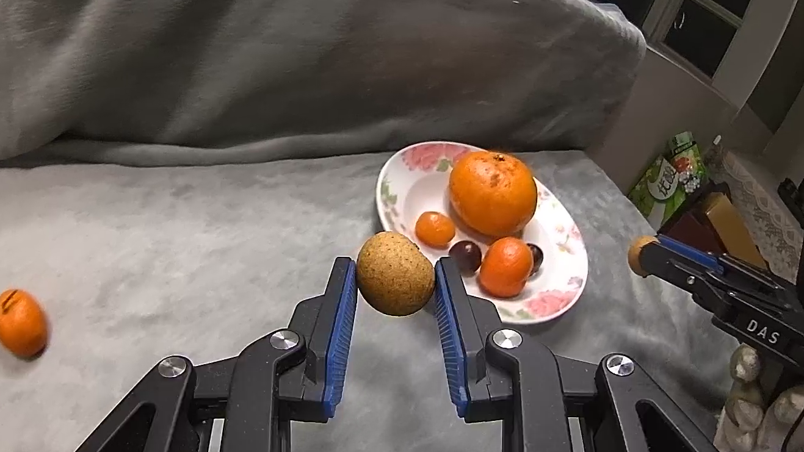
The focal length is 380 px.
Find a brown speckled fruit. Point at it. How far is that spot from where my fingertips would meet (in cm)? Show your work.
Where the fingertips would meet: pixel (395, 269), depth ≈ 13.1 cm
Brown speckled fruit: pixel (394, 274), depth ≈ 10.9 cm
Forward = object depth - fingertip depth = 10.9 - 13.1 = -2.2 cm
Right of the fingertips ≈ 0.0 cm
Down from the fingertips ≈ -0.4 cm
Total distance = sqrt(forward^2 + right^2 + down^2) = sqrt((-2.2)^2 + 0.0^2 + (-0.4)^2) = 2.2 cm
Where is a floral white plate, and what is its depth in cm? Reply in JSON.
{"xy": [411, 186], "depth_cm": 29.2}
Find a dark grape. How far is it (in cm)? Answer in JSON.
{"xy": [465, 252], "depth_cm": 25.0}
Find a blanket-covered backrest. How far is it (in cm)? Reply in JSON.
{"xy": [129, 15], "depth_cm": 17.2}
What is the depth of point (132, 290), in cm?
17.0
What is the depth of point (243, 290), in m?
0.20
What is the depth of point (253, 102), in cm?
26.3
